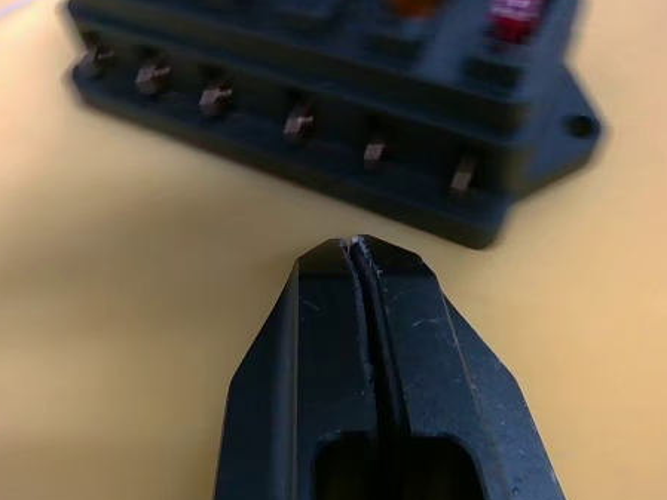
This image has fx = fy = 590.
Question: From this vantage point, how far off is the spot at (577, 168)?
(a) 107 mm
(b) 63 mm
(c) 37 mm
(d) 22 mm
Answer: a

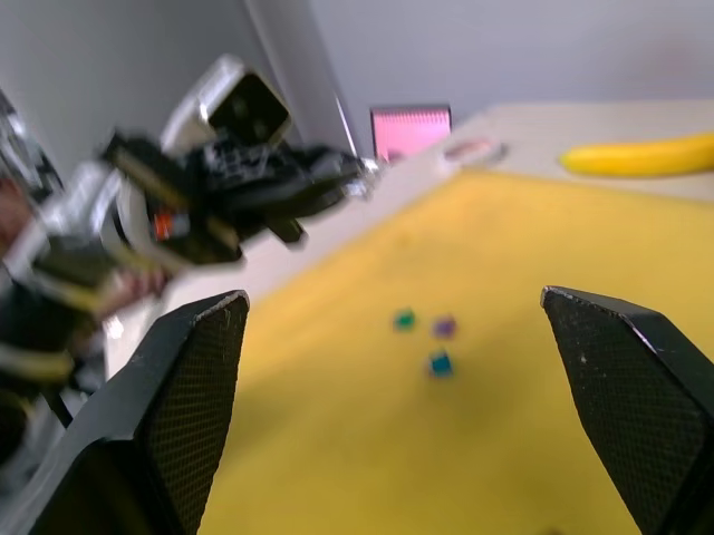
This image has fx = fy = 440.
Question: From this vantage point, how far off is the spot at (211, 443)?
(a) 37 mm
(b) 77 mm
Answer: b

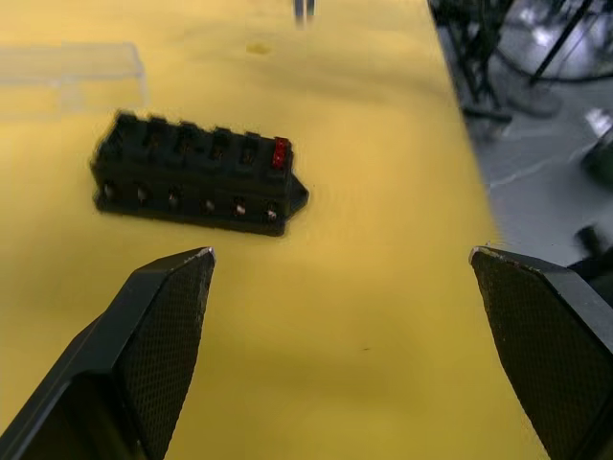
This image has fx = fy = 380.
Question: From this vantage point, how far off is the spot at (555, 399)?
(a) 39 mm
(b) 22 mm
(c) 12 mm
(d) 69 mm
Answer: d

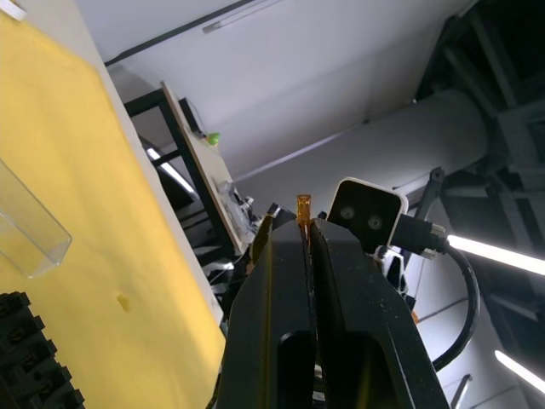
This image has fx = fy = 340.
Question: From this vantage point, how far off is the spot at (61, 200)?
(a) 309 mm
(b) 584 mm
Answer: a

